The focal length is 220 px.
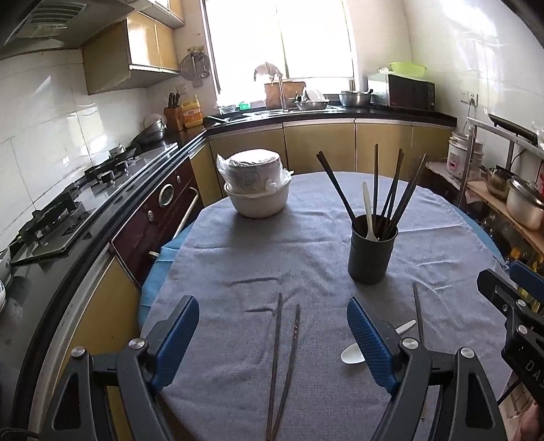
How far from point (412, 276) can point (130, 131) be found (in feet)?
5.446

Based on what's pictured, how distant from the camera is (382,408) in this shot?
0.595 feet

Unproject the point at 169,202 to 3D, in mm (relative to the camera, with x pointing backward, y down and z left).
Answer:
(-658, -61, 324)

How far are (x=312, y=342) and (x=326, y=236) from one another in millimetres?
258

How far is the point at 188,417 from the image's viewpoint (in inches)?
7.84

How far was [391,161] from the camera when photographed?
1276mm

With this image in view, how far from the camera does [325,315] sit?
1.077 feet

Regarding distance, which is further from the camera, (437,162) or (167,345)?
(437,162)

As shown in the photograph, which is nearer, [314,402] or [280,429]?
[280,429]

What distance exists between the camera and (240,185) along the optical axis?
0.542 metres

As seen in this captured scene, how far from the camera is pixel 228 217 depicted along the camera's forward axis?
62.1cm

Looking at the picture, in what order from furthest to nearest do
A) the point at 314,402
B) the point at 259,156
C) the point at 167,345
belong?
the point at 259,156
the point at 314,402
the point at 167,345

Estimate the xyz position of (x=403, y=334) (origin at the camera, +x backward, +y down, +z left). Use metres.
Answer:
(-0.268, 0.172, -0.206)

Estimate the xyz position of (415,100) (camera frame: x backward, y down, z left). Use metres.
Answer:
(-1.187, -0.893, -1.021)

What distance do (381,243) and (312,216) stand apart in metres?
0.272

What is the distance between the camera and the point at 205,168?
1085 millimetres

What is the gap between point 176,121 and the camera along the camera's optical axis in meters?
1.451

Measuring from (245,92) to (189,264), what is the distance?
159.5 cm

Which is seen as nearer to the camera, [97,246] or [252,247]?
[97,246]

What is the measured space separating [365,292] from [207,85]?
176.0 centimetres

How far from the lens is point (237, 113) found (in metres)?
1.593

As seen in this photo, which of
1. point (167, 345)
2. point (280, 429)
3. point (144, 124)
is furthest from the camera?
point (144, 124)

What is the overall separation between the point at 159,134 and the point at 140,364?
1.539 metres
